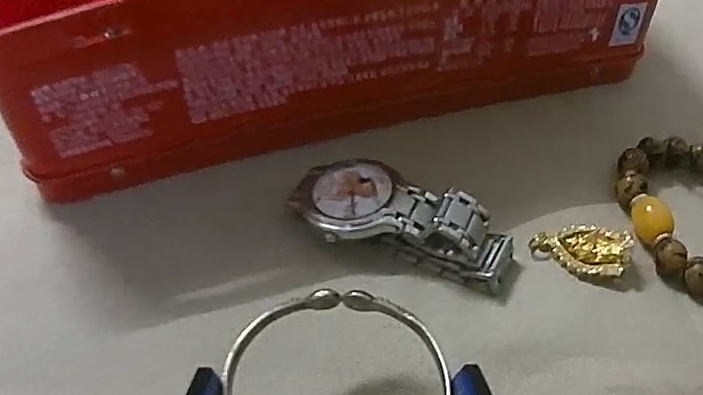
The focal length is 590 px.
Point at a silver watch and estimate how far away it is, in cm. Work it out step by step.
Location: (434, 232)
Endpoints: (299, 184), (512, 252)
Apparent span = √((512 - 299)² + (252 - 184)²) = 224 px
Physical span ≈ 6.6 cm
Depth = focal length · physical span / apparent span = 590 · 6.6 / 224 = 17.4 cm
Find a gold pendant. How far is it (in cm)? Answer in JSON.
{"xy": [583, 249], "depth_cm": 16.5}
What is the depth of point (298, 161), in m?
0.19
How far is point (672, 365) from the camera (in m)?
0.14
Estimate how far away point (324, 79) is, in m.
0.18
